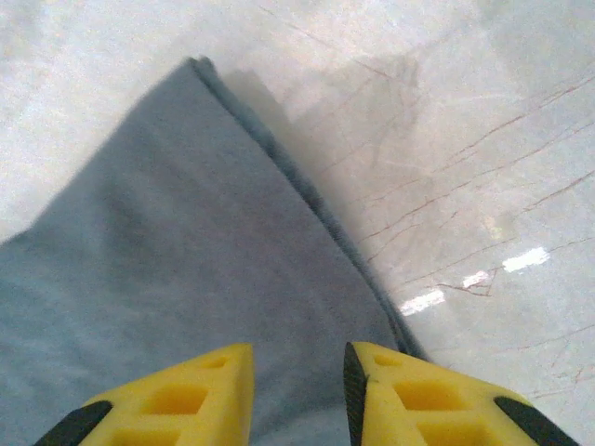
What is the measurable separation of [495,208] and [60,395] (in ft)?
0.603

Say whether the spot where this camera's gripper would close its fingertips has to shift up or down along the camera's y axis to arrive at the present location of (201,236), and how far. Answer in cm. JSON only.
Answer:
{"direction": "up", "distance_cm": 3.1}

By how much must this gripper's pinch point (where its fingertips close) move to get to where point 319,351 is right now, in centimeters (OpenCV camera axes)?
(0.9, 1.4, 4.8)

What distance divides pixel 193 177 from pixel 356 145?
52 mm

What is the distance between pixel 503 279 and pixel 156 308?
0.122 m

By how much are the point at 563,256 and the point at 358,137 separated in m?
0.075

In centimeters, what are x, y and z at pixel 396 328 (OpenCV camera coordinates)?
(3.7, 3.7, 12.9)

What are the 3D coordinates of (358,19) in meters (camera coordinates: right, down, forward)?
(0.019, -0.059, 0.105)

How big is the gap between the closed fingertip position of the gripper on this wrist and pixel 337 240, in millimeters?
42

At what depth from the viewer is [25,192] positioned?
5.66 inches

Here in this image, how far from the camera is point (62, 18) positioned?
0.394ft

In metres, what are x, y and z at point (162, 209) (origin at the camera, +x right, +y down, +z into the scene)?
(-0.042, -0.005, 0.118)

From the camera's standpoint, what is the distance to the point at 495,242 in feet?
0.385

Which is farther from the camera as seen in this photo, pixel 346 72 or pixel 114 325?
pixel 114 325

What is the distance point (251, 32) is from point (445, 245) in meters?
0.092

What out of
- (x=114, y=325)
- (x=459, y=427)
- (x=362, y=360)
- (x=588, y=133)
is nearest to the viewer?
(x=459, y=427)

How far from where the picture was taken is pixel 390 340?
13.0 cm

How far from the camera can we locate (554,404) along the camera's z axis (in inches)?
5.17

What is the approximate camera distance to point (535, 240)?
11.5cm

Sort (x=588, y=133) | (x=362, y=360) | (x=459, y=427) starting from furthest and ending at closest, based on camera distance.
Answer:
(x=588, y=133) > (x=362, y=360) > (x=459, y=427)

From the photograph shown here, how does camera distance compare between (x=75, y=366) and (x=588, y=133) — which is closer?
(x=588, y=133)

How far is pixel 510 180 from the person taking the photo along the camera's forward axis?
0.111m

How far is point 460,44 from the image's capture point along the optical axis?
0.102 m

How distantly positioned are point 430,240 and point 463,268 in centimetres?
1.5

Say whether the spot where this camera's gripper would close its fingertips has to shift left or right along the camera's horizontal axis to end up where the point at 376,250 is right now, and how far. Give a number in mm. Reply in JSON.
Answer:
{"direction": "right", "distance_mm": 27}

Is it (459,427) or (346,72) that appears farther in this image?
(346,72)

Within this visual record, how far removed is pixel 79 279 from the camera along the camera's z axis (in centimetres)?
13.0
